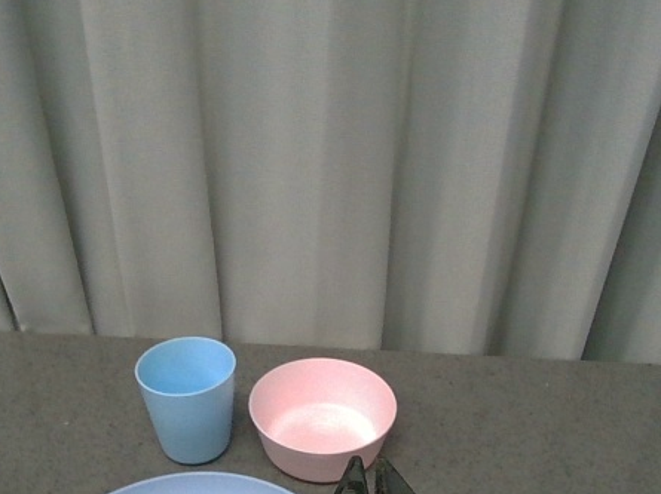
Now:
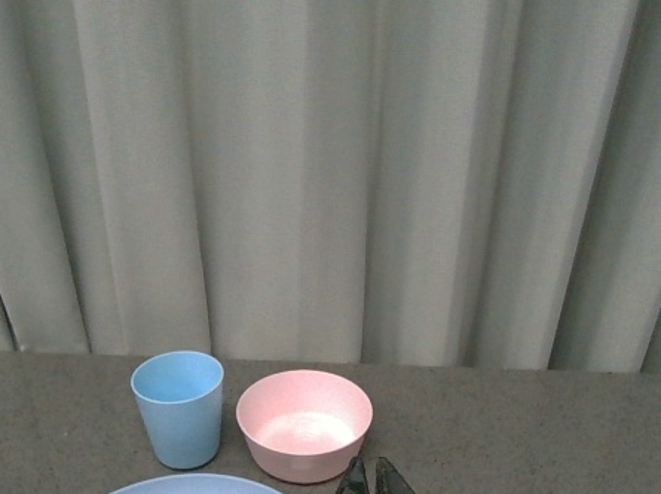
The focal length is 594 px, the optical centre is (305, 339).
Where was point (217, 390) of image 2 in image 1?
[228, 381]
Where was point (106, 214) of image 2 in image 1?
[110, 187]
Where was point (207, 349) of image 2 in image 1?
[217, 333]
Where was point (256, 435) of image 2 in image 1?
[269, 429]
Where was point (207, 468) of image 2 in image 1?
[216, 463]
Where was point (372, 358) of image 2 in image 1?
[393, 344]
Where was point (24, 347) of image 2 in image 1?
[25, 327]
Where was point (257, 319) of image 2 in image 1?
[272, 302]
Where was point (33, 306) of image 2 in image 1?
[34, 284]
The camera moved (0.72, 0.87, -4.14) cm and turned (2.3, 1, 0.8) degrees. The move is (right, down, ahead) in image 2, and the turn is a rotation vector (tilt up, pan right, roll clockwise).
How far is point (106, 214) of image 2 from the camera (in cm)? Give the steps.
Same point in image 1: (110, 187)
Lens distortion: small
Corrected for the turn = (110, 187) rotated by (-2.3, -1, -0.8) degrees = (98, 214)
Disparity in x = 98 - 106 = -8 px, too small to triangulate
Depth by eye: about 58.0 cm
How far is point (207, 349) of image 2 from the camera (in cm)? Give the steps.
Same point in image 1: (217, 333)
Lens distortion: small
Corrected for the turn = (217, 333) rotated by (-2.3, -1, -0.8) degrees = (206, 358)
Disparity in y = 358 - 349 = 9 px, too small to triangulate
Depth by eye: about 67.5 cm
